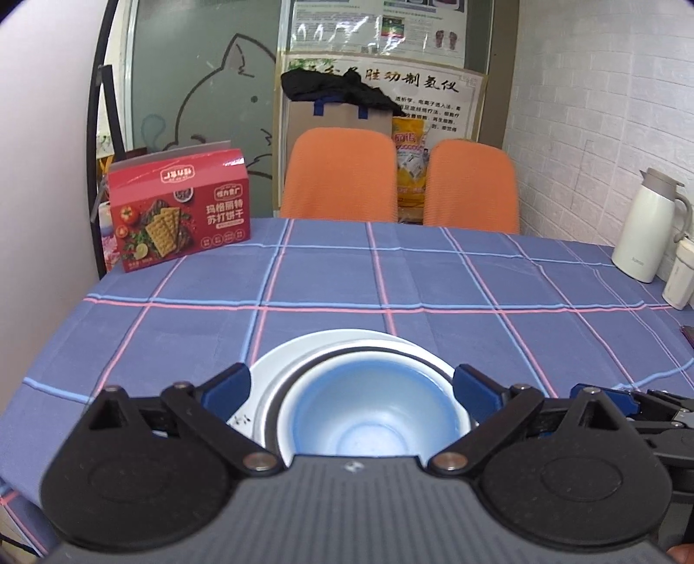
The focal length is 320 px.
Query: How far is it from the desk at x=434, y=282 over to the white plate at x=278, y=369? Report lengths in metres.
Result: 0.290
Query: If you measured straight from the red cracker box at x=180, y=213 to pixel x=327, y=87 with a ruler, what would you get? Report lengths in metres.
Result: 0.932
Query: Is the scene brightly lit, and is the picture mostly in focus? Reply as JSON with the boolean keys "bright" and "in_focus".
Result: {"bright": true, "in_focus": true}
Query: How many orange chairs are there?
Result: Two orange chairs.
Query: What's the distance from my viewpoint to the red cracker box at x=180, y=213? Report lengths in metres.
Result: 0.424
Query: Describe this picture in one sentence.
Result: A black gripper reaches towards stacked bowls on a table with a blue checked cloth, with a red cracker box, a white jug and orange chairs further back.
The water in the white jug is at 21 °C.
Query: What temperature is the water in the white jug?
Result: The water in the white jug is at 21 °C.
Query: How far would I have to move to get from pixel x=540, y=84 to the blue bowl at x=373, y=412 in a straight line? Report lengths in metres.
Result: 1.392
